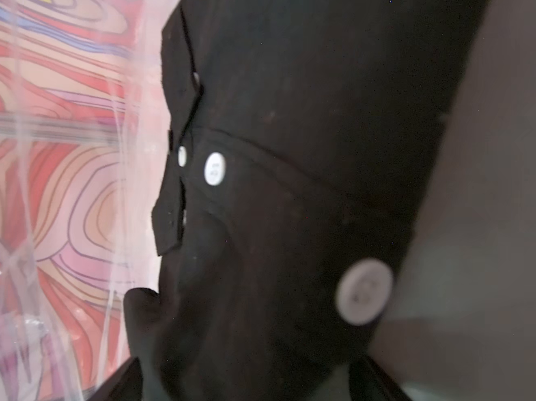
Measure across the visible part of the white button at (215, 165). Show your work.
Physical span ≈ 1.1 cm
Edges: (215, 152), (215, 185)
Span in pixels = 185 − 152 = 33 px
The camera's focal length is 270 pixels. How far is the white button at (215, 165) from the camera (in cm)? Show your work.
Distance from the camera = focal length × physical span ÷ span in pixels = 270 × 1.1 ÷ 33 = 9.0 cm
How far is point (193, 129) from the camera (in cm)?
13.4
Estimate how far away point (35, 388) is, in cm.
47.5
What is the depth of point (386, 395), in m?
0.070
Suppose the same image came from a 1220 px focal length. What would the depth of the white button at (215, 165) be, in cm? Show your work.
Distance from the camera = focal length × physical span ÷ span in pixels = 1220 × 1.1 ÷ 33 = 40.7 cm
